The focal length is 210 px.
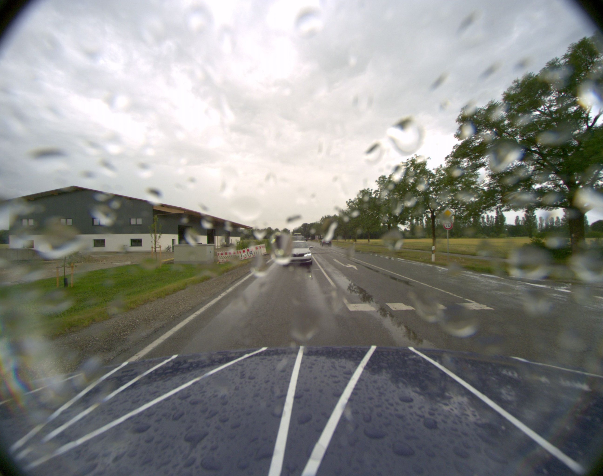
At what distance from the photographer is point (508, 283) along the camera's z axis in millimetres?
7835

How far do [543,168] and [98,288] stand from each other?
25.3 m

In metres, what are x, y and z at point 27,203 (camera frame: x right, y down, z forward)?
(-43.87, -5.84, 33.73)

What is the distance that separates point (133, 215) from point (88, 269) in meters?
22.1

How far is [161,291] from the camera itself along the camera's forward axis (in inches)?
321

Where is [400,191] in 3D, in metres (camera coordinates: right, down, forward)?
(13.63, -6.86, 29.52)

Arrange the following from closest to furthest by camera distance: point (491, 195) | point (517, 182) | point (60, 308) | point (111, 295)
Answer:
point (60, 308)
point (111, 295)
point (491, 195)
point (517, 182)

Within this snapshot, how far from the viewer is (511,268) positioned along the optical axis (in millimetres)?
11302

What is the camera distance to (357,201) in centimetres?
4361

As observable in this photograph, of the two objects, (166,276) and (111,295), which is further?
(166,276)

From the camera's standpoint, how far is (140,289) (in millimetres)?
9781

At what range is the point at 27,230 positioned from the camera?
33.8 meters

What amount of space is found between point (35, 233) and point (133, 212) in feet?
51.6

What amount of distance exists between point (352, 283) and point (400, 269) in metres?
4.74

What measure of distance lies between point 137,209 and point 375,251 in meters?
37.0

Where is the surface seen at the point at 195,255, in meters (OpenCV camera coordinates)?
(-10.32, 1.41, 20.42)

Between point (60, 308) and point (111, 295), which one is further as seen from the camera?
point (111, 295)

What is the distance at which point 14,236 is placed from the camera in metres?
33.7

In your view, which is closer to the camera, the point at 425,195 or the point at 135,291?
the point at 135,291

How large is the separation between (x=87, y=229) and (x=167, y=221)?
11.2 metres

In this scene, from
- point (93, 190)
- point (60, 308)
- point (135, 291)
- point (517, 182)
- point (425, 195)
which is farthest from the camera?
point (93, 190)

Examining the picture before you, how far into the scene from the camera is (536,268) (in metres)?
10.8

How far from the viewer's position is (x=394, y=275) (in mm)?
9192
